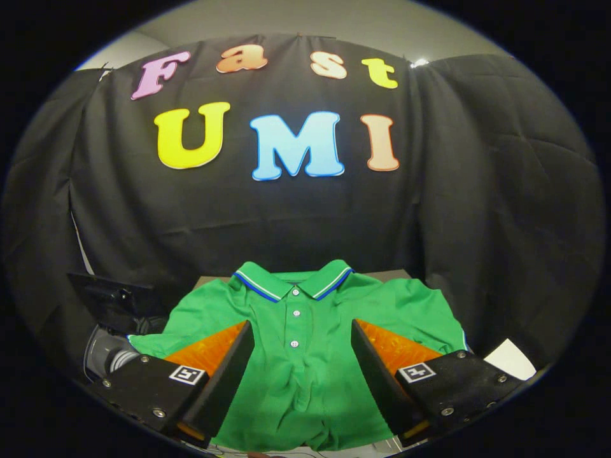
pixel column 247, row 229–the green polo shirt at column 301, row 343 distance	66.4 cm
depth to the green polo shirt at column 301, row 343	19.0 cm
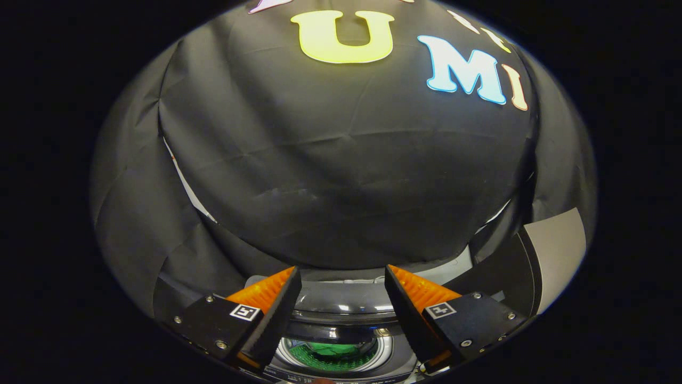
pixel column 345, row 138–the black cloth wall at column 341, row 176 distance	14.9 cm
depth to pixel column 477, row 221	78.7 cm
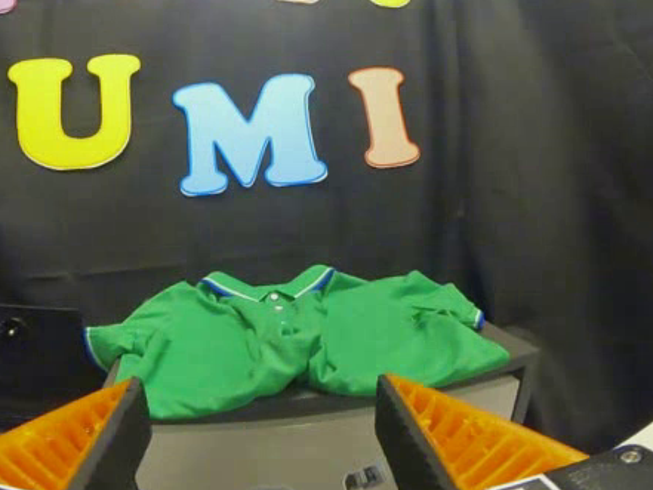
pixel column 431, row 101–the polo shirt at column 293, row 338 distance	108.7 cm
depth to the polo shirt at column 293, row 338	36.5 cm
